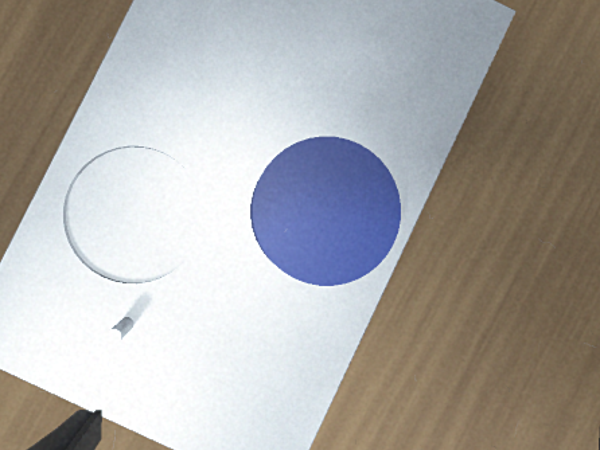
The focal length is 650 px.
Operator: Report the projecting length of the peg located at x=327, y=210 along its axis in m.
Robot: 0.02
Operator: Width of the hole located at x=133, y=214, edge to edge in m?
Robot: 0.05
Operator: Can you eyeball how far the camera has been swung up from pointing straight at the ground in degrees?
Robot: 6
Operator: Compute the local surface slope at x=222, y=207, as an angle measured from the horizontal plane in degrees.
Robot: 0
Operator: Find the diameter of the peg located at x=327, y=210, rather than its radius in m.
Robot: 0.05
